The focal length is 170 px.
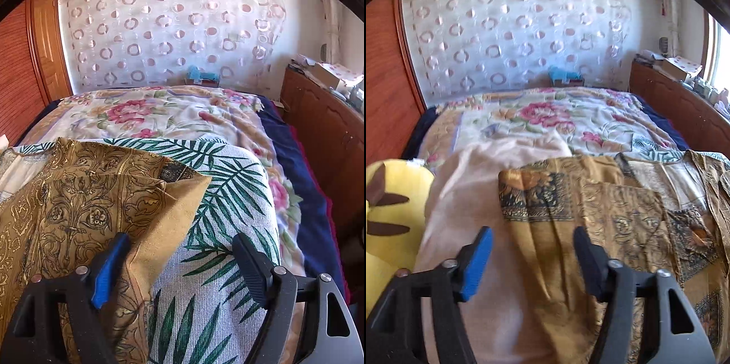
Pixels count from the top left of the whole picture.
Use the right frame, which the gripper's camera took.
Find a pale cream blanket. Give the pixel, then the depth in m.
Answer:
(469,202), 0.142 m

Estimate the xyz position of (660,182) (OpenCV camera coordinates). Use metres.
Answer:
(0.158, -0.001, 0.206)

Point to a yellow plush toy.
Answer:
(379, 223)

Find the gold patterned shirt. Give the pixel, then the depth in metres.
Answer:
(592, 212), 0.141 metres

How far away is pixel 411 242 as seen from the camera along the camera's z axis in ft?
0.737

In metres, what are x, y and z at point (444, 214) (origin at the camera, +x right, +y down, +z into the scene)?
(-0.092, 0.029, 0.135)

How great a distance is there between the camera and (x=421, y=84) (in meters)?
1.244

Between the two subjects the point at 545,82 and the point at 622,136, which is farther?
the point at 545,82

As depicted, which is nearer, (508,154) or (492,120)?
(508,154)

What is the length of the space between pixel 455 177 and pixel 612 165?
174 millimetres

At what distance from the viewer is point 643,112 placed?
0.978 meters

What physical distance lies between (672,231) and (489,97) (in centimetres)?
112.8

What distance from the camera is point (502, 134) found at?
0.689 m

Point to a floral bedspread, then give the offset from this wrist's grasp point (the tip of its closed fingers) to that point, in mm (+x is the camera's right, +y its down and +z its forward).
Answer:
(551, 117), offset (31, -353, 682)

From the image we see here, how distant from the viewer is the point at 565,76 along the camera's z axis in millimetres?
1483

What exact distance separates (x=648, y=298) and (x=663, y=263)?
0.352ft

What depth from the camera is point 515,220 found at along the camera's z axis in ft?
0.399

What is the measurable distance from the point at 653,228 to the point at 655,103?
183.5 centimetres

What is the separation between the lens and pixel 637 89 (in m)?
1.612

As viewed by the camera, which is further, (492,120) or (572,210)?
(492,120)

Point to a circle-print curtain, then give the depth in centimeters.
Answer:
(514, 42), 121.9 centimeters

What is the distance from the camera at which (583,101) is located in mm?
962
